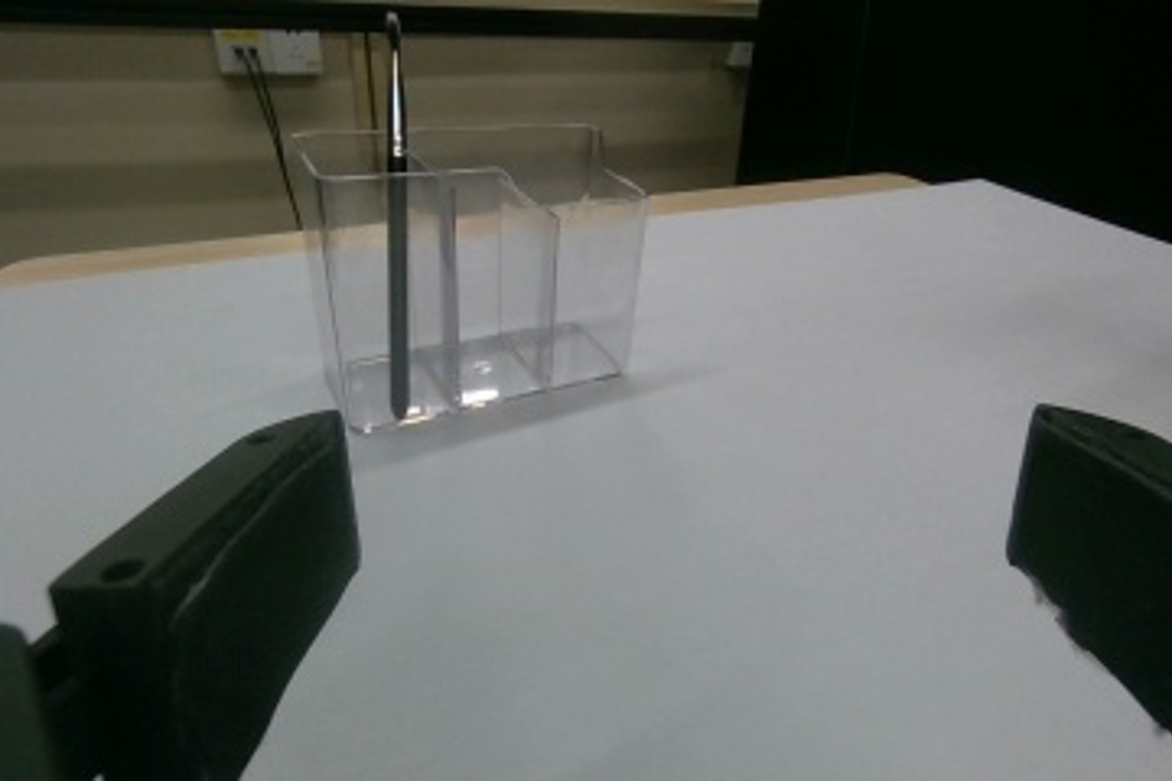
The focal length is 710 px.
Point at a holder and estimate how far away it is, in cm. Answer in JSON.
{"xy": [522, 232], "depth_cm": 26.5}
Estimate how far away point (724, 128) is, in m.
1.88
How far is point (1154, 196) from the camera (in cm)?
97.0
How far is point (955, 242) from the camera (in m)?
0.54
